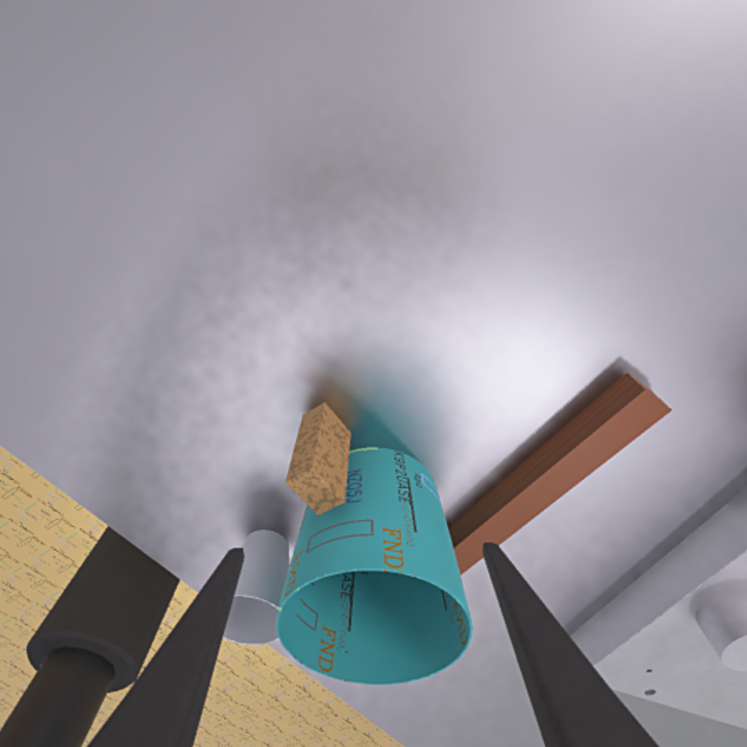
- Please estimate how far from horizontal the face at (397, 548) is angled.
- ~87 deg
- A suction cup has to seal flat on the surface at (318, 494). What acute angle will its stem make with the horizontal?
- ~90 deg
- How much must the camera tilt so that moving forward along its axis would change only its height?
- ~29 deg
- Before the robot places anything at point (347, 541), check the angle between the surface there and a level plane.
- ~87 deg
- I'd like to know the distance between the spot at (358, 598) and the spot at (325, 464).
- ~0.107 m
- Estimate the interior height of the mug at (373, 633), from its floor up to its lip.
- ~0.084 m
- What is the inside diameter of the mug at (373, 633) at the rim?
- ~0.089 m
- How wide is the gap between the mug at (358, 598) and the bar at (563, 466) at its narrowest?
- ~0.014 m
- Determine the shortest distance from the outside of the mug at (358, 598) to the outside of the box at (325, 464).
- ~0.006 m
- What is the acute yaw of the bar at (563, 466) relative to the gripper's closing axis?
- ~54 deg
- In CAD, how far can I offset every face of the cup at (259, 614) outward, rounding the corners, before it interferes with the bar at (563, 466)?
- ~0.068 m
